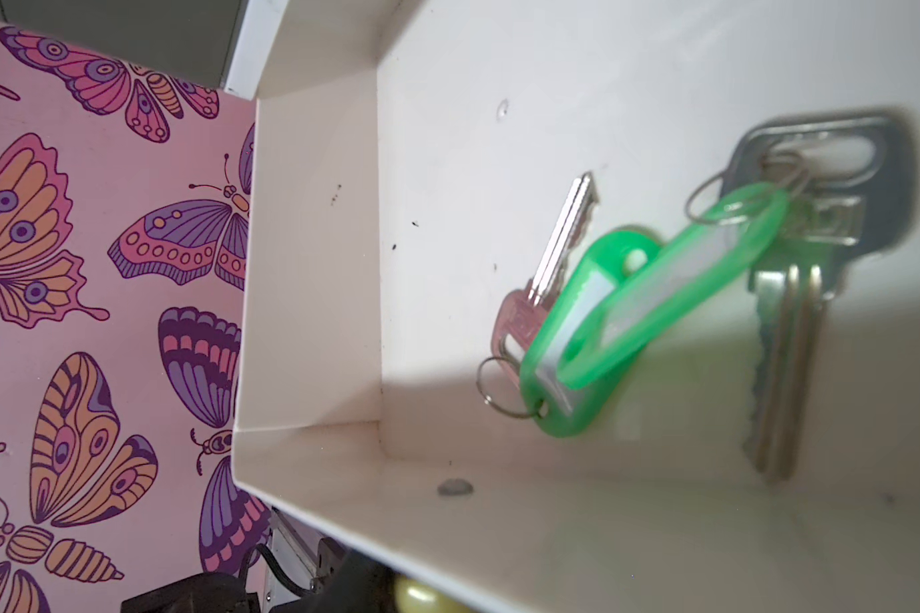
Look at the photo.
gripper needs to line up with the drawer at <321, 278> — move left or right?
left
If someone dragged the drawer at <321, 278> to the green-tag keys at <649, 300>, would that drag bring the object closer to the camera or farther from it?
closer
From the camera's perspective, does the green-tag keys at <649, 300> sit right or left of the hand?
right
